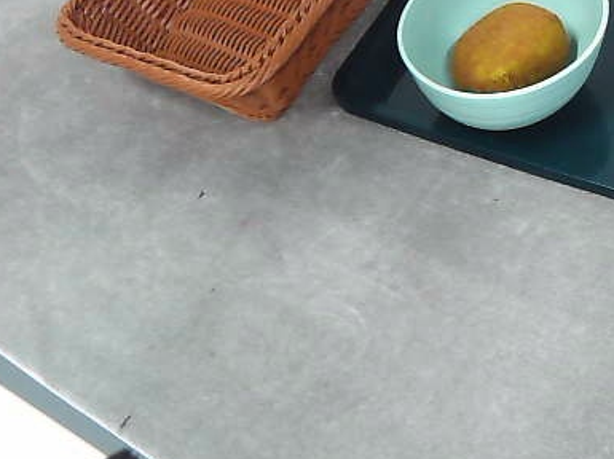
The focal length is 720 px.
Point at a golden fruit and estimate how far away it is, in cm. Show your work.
Location: (514, 47)
Edges: (451, 74), (563, 24)
Apparent size = √((563 - 451)² + (74 - 24)²) = 123 px
Real size ≈ 6.9 cm
Depth = focal length · real size / apparent size = 720 · 6.9 / 123 = 40.4 cm
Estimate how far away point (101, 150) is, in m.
0.522
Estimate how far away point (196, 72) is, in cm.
44.7
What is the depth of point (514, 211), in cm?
42.2
